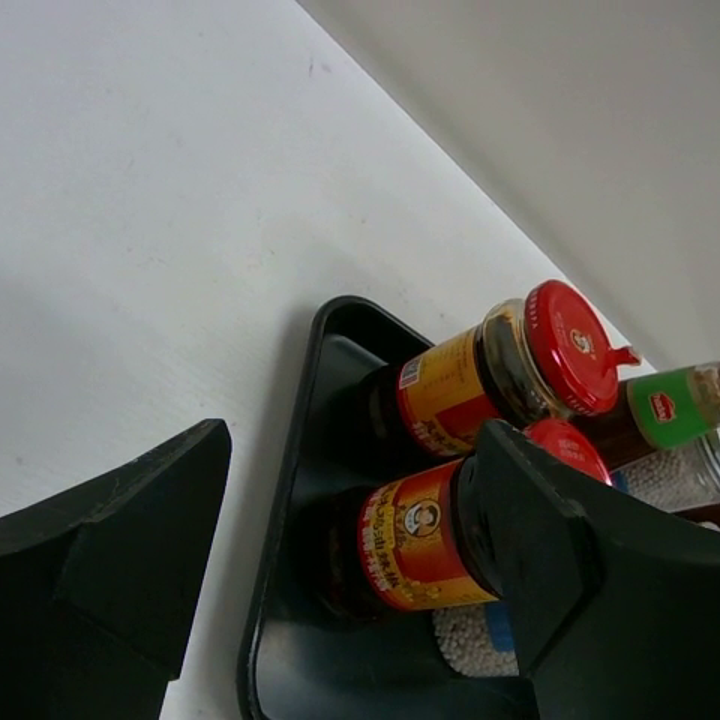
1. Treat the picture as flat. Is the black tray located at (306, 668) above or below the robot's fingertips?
Below.
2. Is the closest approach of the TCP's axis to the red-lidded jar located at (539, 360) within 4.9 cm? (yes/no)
No.
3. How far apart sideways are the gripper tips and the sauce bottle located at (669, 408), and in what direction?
Right: 15.5 cm.
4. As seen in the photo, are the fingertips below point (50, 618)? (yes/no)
No.
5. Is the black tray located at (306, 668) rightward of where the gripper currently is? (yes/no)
No.
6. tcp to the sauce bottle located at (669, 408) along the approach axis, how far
8.8 cm.
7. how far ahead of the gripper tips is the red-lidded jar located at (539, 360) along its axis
8.0 cm.
